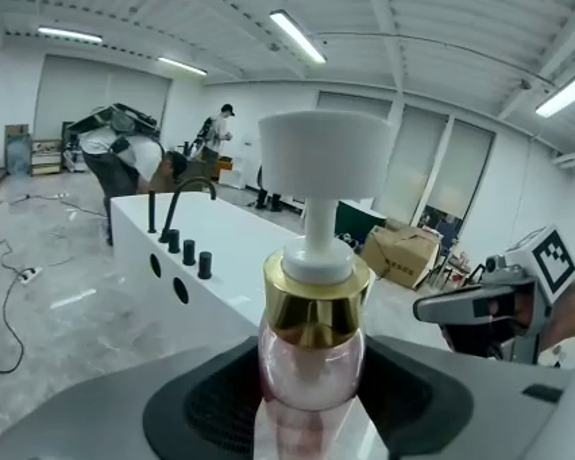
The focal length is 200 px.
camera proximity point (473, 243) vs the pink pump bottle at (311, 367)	pink pump bottle at (311, 367)
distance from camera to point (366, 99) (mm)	3409
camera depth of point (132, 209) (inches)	39.6
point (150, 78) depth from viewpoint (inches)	158.4
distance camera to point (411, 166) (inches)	127.6
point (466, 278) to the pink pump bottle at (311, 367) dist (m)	2.736
